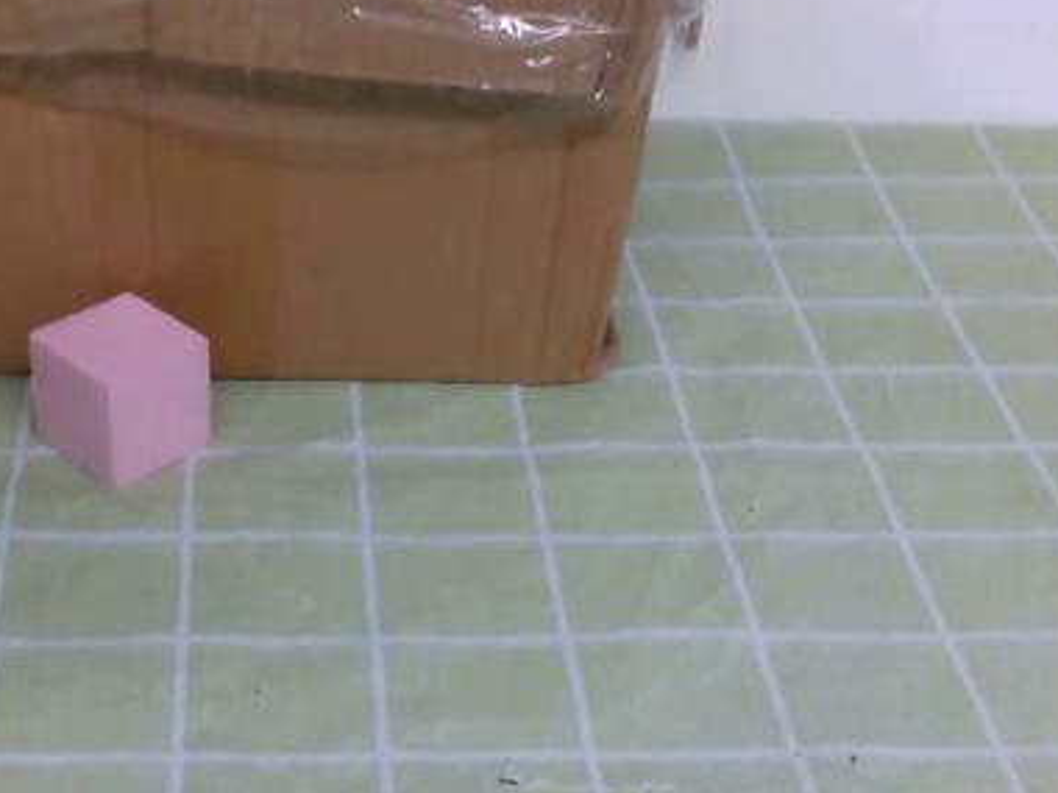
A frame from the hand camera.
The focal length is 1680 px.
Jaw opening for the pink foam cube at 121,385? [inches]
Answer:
2.3
